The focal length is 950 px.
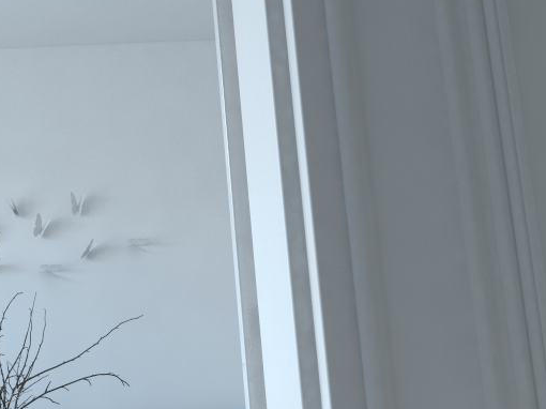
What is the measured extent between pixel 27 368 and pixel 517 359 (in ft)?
13.6

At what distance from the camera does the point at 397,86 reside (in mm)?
755

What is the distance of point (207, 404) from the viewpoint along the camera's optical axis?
15.2ft

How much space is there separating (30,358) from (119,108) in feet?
4.43

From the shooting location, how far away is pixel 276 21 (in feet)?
2.62

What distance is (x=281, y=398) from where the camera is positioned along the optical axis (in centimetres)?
83

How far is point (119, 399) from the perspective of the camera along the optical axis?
457cm

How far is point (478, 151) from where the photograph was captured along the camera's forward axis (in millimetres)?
751

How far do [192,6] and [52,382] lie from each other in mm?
1952

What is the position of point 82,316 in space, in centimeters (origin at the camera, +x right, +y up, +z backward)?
(-94, -55, -464)

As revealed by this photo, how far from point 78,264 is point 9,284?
35 centimetres

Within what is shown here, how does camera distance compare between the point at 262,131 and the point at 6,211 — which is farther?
the point at 6,211

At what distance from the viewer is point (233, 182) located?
41.0 inches

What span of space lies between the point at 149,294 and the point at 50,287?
0.49m

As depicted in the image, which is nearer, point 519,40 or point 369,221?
point 369,221

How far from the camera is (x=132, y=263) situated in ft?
15.5

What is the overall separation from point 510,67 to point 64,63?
4403 mm

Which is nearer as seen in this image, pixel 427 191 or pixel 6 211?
pixel 427 191

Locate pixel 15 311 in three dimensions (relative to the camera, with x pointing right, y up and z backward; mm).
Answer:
(-1267, -524, -4605)

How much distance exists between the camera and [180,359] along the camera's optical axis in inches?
183

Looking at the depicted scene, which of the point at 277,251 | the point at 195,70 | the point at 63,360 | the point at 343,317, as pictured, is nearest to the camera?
the point at 343,317

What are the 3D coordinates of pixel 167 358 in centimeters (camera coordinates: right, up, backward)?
(-52, -76, -465)

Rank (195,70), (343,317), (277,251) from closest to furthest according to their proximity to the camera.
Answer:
(343,317) < (277,251) < (195,70)
